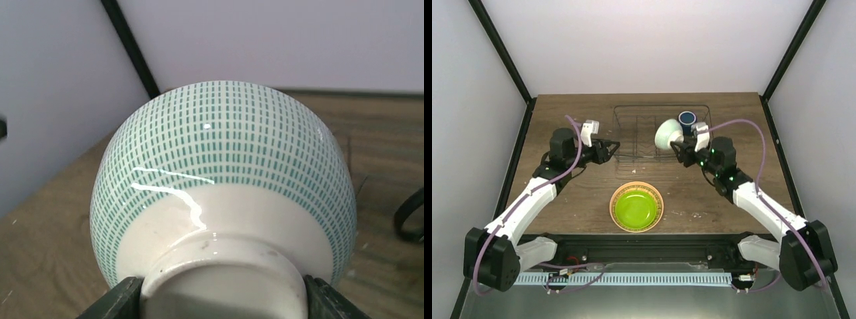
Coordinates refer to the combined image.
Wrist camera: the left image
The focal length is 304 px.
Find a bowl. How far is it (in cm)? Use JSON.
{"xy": [221, 186], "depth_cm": 8.3}
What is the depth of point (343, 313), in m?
0.069
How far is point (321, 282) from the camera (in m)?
0.086
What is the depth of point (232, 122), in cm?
9.0
